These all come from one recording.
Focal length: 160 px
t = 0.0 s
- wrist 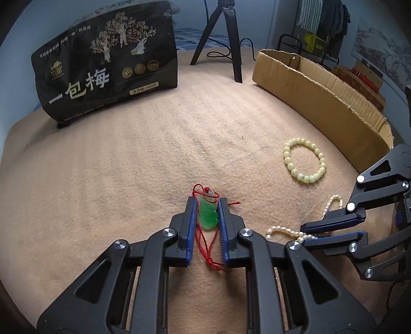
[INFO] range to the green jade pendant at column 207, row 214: 4.5 inches
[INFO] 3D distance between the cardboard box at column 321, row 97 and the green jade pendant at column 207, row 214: 7.7 inches
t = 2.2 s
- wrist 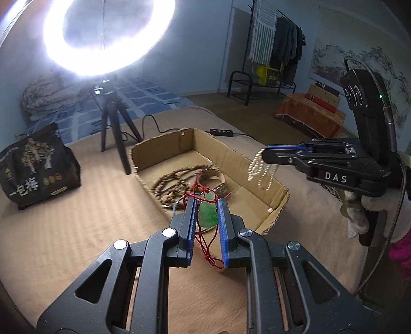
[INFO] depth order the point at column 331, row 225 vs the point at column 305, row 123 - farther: the point at column 305, row 123
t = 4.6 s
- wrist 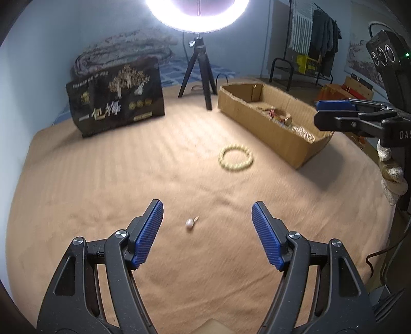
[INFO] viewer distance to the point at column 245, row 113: 11.7 inches
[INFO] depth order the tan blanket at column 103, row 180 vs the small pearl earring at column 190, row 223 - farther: the tan blanket
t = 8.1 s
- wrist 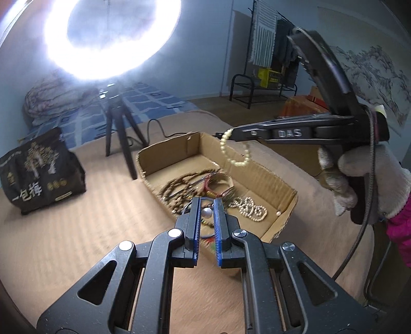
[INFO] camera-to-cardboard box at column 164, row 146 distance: 12.6 inches
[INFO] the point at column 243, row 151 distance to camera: 16.6 inches
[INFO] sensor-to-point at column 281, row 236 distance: 9.1 inches
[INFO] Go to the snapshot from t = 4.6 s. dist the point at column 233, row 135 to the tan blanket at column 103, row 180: 10.2 inches
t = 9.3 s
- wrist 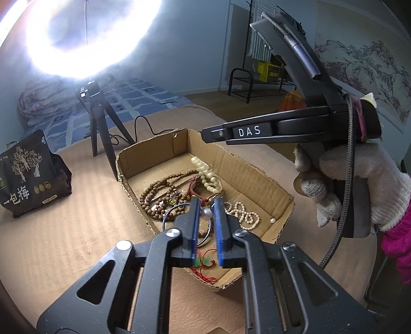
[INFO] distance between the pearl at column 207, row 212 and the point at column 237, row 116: 51.1 inches
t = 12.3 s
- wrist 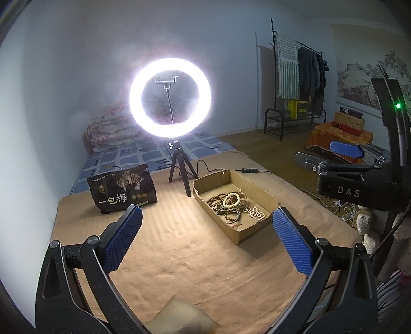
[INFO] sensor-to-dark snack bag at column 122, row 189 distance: 19.1 inches
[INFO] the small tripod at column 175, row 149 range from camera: 21.7 inches
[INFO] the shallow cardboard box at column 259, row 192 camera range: 19.3 inches
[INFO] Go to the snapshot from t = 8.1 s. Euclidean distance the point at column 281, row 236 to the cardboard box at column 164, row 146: 11.2 inches
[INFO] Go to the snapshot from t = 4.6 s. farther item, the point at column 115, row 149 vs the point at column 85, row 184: the point at column 115, row 149
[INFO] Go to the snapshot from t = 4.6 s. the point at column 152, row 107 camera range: 13.5 inches
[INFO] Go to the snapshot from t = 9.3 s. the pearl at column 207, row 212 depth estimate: 9.0 inches
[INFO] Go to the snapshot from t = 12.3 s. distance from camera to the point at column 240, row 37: 63.7 inches
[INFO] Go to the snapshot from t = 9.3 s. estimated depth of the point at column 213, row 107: 59.3 inches
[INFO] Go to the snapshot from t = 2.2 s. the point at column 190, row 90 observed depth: 71.1 inches
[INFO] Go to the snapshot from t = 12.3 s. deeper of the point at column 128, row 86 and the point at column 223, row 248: the point at column 128, row 86
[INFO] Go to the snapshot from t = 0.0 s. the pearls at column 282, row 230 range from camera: 4.2 inches
